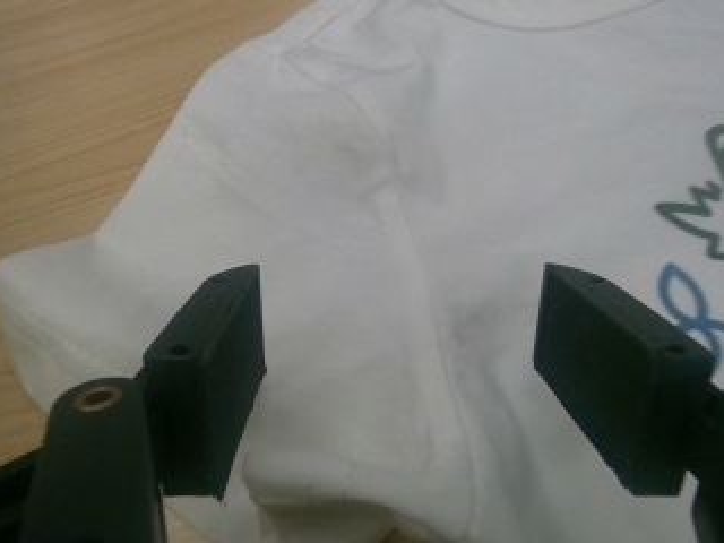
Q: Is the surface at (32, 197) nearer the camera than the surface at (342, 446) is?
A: No.
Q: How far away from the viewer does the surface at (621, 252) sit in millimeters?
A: 140 mm.
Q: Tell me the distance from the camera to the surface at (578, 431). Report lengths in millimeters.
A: 98 mm.
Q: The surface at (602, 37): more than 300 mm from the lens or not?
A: No.
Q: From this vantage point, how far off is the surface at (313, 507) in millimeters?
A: 91 mm.
